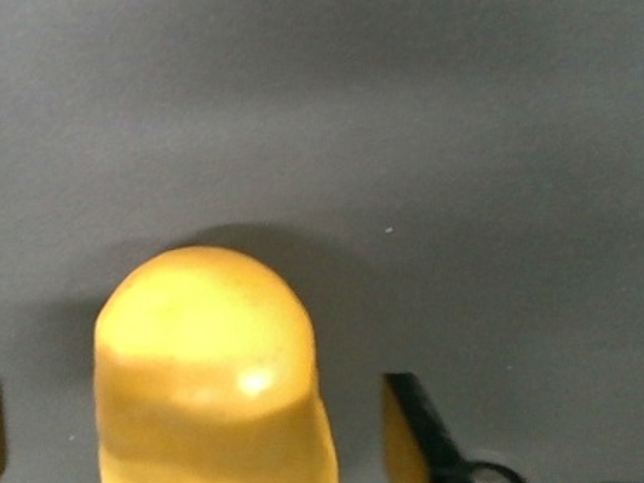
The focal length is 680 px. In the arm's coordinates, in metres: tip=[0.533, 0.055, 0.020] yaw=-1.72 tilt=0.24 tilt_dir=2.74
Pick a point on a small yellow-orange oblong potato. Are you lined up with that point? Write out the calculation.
Small yellow-orange oblong potato: at (214, 410)
Where the gripper would land: (195, 421)
Offset right in the picture ~ 0.007 m
Offset up in the picture ~ 0.021 m
Picture right, in the arm's axes = (cos(yaw), sin(yaw)) = (cos(-1.72), sin(-1.72)) = (-0.149, -0.989)
Picture up, in the arm's axes = (-sin(yaw), cos(yaw)) = (0.989, -0.149)
Move = offset right * picture right + offset up * picture up = 0.007 * (-0.149, -0.989) + 0.021 * (0.989, -0.149) = (0.020, -0.010) m
Goal = tip + move = (0.533, 0.055) + (0.020, -0.010) = (0.553, 0.045) m
Distance to move = sqrt(0.020**2 + (-0.010)**2) = 0.022 m
Lined up (within 0.02 m)? 0.022 >= 0.02, so no
